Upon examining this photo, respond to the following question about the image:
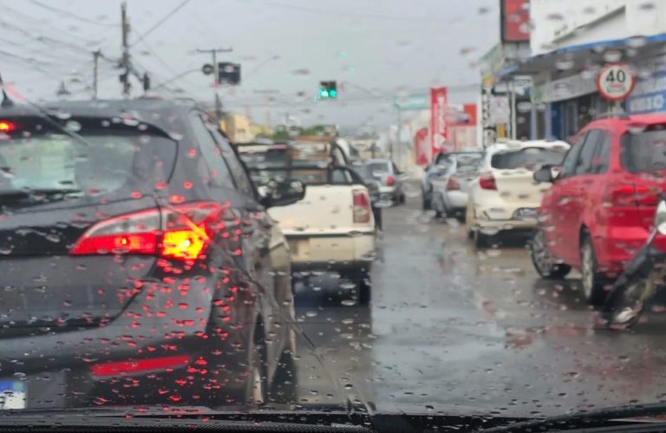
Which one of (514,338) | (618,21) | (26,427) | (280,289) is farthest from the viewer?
(618,21)

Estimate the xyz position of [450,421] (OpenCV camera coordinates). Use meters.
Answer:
(0.34, 0.59, 2.98)

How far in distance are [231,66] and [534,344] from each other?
2.54 m

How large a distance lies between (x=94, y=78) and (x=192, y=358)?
2708 mm

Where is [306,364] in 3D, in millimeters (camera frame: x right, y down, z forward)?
(-136, 761, 5336)

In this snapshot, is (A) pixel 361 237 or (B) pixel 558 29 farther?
(B) pixel 558 29

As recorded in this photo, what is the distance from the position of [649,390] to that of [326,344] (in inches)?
78.0

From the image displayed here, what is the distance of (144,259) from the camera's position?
3885 mm

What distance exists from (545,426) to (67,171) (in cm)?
213

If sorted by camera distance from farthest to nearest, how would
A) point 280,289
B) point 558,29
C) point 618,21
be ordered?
point 618,21 > point 558,29 > point 280,289

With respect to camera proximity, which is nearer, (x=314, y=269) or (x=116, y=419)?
(x=116, y=419)

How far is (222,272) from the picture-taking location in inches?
160

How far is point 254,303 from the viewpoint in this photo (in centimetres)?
451

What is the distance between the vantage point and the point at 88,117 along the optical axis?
13.4ft

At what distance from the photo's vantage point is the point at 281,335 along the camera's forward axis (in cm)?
521

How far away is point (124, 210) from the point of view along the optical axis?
3883 mm

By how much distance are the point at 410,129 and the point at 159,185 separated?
11.2 m

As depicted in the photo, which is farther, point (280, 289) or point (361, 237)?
point (361, 237)

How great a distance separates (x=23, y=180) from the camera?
4.01 metres

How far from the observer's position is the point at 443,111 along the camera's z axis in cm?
1156

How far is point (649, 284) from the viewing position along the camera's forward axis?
22.8 feet

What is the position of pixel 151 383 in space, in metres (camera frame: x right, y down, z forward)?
(-0.66, 0.60, 3.73)

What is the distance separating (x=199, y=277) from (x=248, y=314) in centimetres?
49
